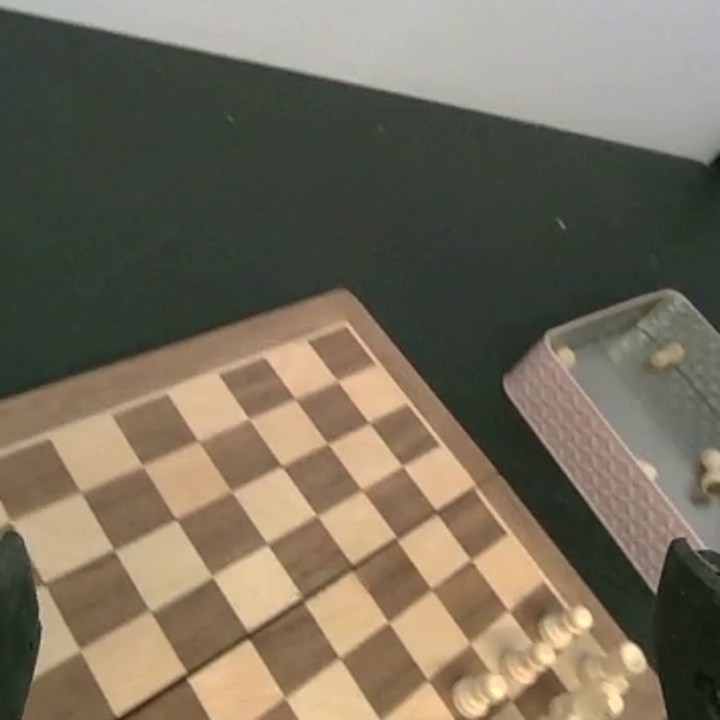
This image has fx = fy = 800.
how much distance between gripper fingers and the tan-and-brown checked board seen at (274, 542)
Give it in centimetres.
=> 28 centimetres
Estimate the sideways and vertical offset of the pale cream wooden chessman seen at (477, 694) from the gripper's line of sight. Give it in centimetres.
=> Right 5 centimetres; down 22 centimetres
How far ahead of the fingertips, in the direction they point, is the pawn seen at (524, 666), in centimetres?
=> 18 centimetres
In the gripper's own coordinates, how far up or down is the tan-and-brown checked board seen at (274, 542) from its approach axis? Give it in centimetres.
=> Down 18 centimetres
